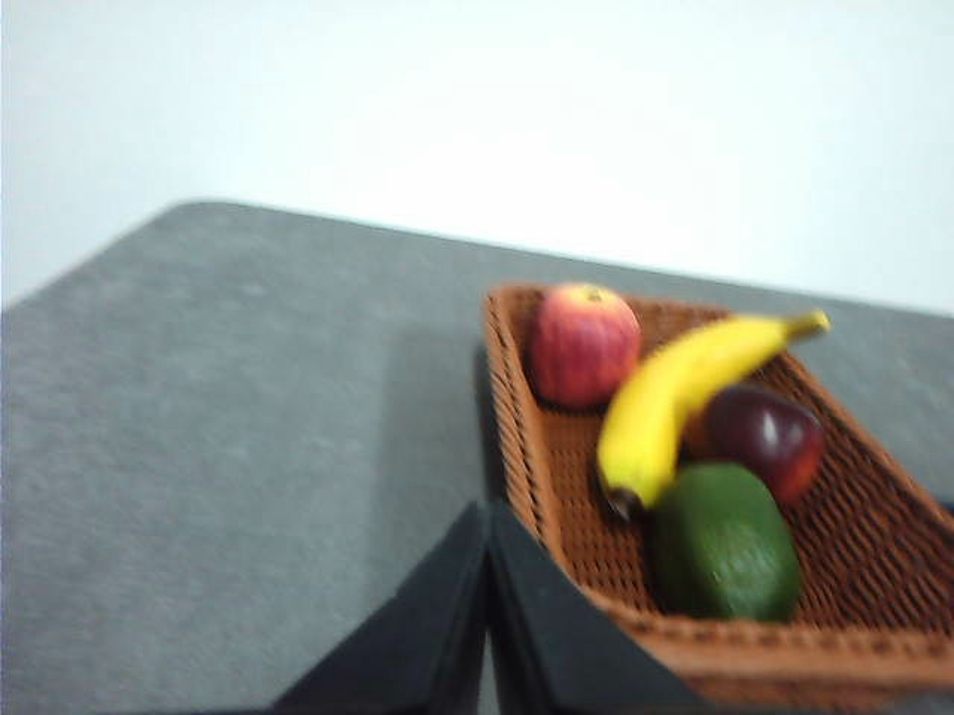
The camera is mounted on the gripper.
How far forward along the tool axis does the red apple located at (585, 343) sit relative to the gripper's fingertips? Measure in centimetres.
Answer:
27.0cm
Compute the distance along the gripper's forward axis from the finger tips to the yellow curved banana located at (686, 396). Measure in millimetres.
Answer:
252mm
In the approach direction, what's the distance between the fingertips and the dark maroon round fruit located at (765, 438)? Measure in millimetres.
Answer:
195mm
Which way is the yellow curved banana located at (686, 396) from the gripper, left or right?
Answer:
Right
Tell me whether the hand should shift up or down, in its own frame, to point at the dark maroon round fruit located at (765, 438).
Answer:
Down
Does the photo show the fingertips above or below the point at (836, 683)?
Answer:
Above
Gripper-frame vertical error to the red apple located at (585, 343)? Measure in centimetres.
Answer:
Down by 6.0cm
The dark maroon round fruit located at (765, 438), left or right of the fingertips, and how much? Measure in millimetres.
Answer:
Right by 136mm
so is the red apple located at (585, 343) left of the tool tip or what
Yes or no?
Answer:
No
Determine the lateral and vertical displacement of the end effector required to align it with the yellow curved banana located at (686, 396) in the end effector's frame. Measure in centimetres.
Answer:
Right by 11.3cm and down by 8.7cm
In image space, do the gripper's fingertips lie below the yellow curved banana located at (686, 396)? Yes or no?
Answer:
Yes
